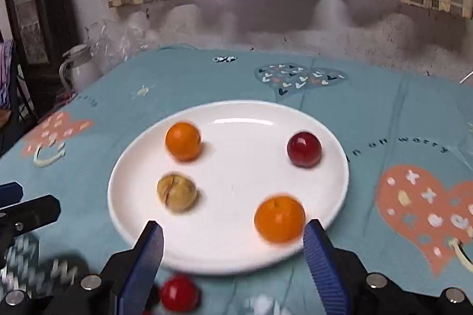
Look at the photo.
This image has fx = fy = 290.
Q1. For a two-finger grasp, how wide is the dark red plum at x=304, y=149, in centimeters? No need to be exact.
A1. 4 centimeters

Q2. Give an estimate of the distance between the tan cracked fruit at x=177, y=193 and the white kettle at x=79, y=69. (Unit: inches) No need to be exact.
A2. That's roughly 36 inches.

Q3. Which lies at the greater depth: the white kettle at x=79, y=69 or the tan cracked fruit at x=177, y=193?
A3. The farther one is the white kettle.

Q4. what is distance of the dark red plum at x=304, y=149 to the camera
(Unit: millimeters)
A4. About 302 millimeters from the camera.

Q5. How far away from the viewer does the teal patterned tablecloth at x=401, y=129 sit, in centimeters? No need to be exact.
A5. About 35 centimeters from the camera.

